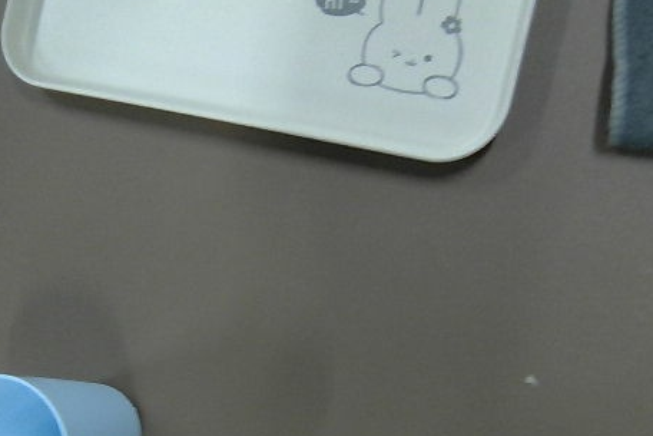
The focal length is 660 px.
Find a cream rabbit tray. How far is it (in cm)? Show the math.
Position in the image: (385, 62)
Edge pixels: (12, 67), (517, 67)
Size in the image = 517 - 12 = 505 px
True size ≈ 29.7 cm
Distance from the camera = focal length × true size / size in the image = 660 × 29.7 / 505 = 38.8 cm
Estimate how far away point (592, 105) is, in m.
0.33
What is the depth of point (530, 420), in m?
0.33
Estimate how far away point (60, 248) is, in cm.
40.1
